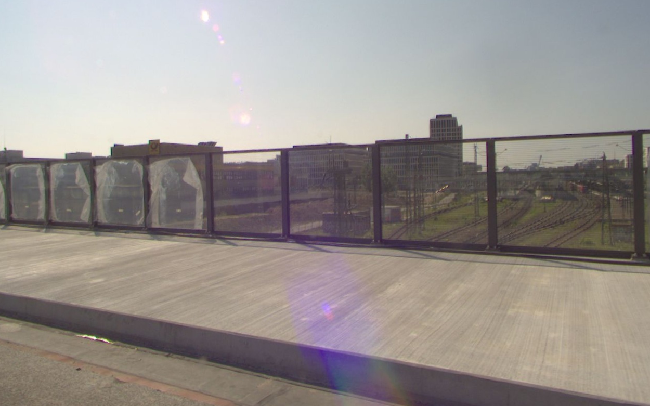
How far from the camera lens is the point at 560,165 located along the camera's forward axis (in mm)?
8320

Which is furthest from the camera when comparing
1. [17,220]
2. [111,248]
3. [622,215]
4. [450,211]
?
[17,220]

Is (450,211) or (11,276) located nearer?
(11,276)

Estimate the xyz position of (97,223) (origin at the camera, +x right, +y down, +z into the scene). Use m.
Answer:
(-6.11, 0.53, 13.24)

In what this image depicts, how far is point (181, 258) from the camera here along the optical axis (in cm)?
844

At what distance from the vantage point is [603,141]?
8060 mm

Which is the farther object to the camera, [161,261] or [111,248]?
[111,248]

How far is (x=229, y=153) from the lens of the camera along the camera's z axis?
36.5 ft

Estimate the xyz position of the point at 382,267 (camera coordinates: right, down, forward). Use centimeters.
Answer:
(82, 89, 758)

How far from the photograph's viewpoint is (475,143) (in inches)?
350

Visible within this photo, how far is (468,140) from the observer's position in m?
8.89

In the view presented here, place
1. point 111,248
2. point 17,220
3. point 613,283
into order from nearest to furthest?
point 613,283 < point 111,248 < point 17,220

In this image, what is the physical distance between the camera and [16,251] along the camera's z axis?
936 centimetres

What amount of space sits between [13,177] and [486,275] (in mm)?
14288

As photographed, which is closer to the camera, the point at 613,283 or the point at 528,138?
the point at 613,283

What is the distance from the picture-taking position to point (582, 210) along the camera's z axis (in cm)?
821

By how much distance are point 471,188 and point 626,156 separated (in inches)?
88.3

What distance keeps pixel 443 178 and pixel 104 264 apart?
19.2 ft

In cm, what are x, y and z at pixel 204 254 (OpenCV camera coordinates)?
(-211, 87, 876)

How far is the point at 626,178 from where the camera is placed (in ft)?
26.3

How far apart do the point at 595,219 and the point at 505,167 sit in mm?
1469

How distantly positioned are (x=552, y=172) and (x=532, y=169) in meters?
0.29

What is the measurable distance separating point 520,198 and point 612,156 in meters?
1.39
